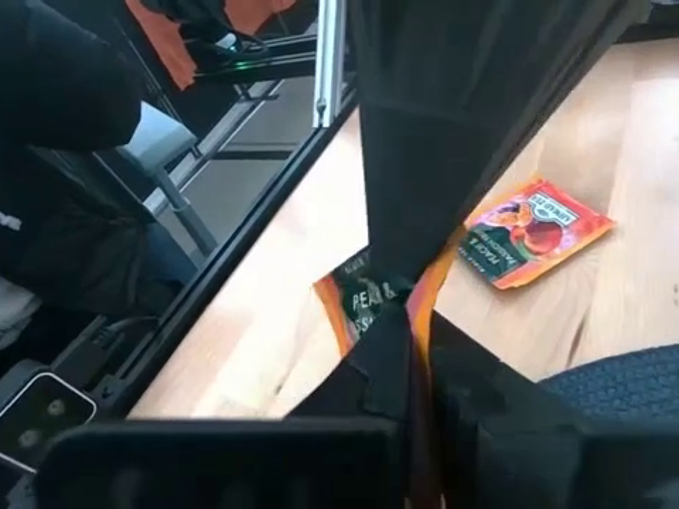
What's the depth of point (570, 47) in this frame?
approximately 6.8 centimetres
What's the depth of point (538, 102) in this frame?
approximately 7.4 centimetres
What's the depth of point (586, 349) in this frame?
approximately 20.4 centimetres
